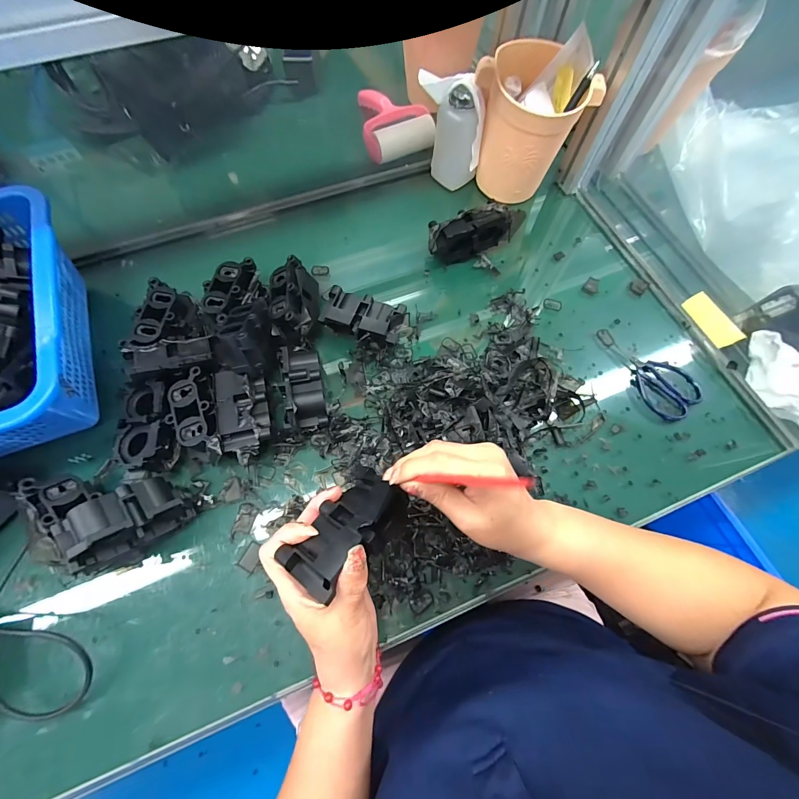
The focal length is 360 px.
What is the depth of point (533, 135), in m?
0.445
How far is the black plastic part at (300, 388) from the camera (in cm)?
41.4
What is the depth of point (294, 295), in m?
0.426
